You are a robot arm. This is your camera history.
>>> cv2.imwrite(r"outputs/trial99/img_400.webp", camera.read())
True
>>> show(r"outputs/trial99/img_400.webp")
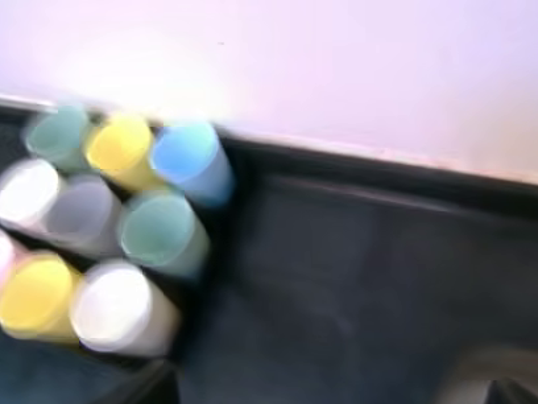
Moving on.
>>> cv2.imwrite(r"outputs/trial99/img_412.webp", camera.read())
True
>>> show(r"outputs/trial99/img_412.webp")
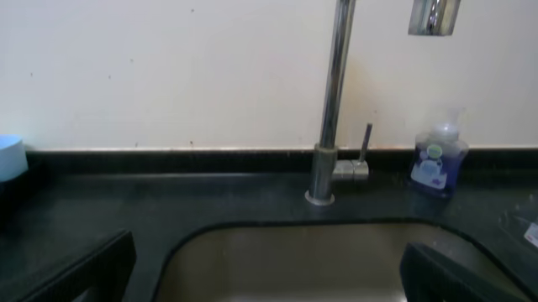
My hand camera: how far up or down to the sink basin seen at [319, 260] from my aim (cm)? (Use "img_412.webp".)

down: 26.1

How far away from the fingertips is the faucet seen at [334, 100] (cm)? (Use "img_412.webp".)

32.7

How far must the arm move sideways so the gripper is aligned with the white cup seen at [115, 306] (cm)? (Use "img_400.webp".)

left: 19.8

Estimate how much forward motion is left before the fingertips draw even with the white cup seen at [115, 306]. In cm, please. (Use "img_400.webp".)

23.9

